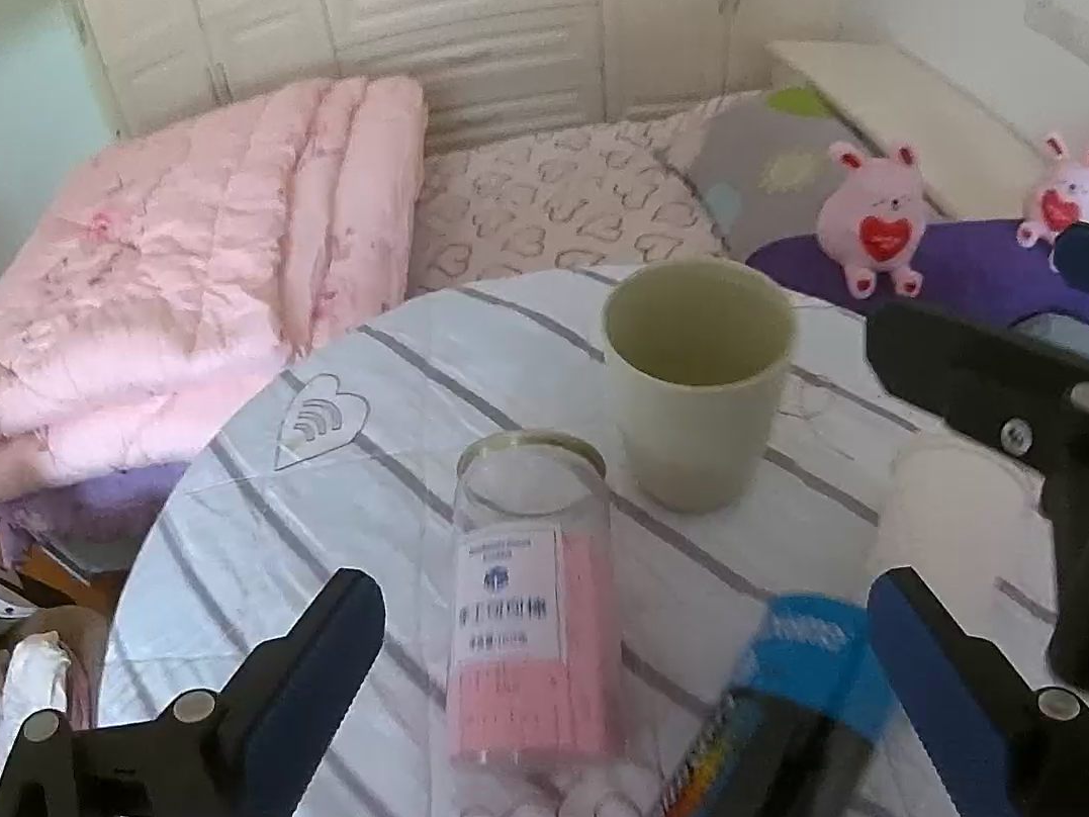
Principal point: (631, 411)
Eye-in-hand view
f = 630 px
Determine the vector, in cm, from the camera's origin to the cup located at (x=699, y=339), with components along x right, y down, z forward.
[3.6, -2.8, 28.3]
